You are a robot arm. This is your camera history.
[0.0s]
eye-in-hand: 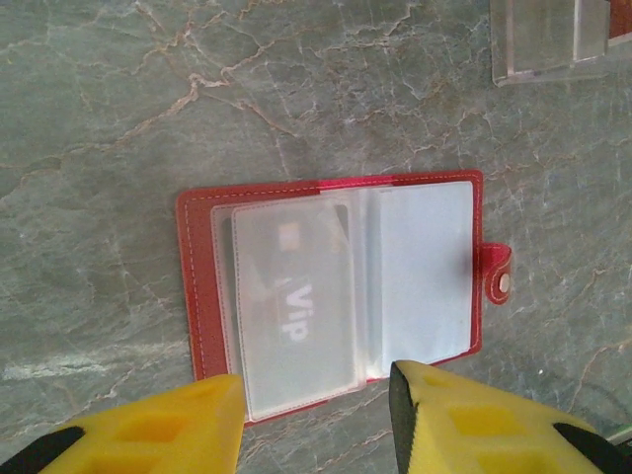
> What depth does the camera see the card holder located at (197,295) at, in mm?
Roughly 151 millimeters
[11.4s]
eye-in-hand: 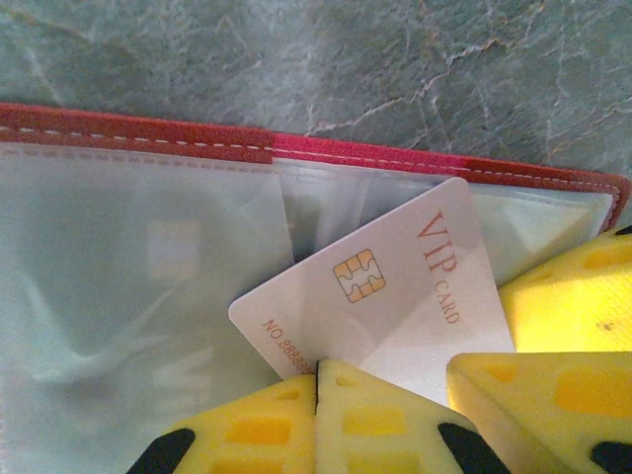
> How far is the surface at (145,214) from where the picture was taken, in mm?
Roughly 69 millimeters
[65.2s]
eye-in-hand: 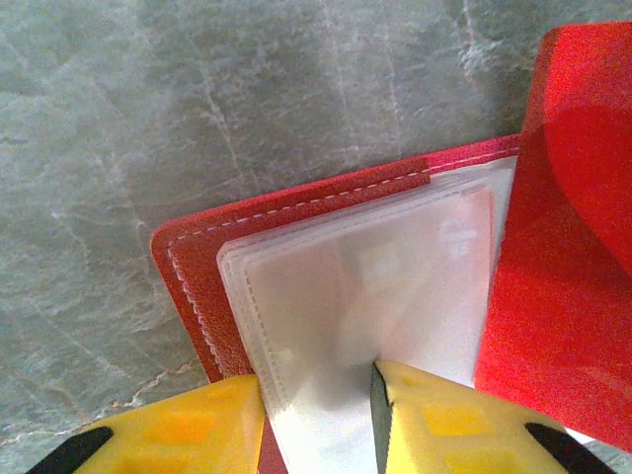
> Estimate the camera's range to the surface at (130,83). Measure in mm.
Roughly 67 millimeters
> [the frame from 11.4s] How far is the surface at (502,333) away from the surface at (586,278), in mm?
Roughly 23 millimeters
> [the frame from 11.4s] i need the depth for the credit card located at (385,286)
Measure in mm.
Roughly 85 millimeters
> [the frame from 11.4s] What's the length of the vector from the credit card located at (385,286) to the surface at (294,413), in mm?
Roughly 32 millimeters
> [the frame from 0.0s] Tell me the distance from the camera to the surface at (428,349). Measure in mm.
Roughly 203 millimeters
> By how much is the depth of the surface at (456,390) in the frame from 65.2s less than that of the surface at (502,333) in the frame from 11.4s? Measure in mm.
25 millimeters
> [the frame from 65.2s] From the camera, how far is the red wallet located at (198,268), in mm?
Roughly 77 millimeters
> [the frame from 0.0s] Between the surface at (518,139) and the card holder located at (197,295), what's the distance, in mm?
Roughly 195 millimeters
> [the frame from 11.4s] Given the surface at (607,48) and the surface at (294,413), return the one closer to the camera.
The surface at (294,413)
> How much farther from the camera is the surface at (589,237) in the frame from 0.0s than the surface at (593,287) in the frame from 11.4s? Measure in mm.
180 millimeters
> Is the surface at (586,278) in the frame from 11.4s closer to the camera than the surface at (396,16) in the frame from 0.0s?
Yes
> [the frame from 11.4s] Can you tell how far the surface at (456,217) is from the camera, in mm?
Roughly 81 millimeters
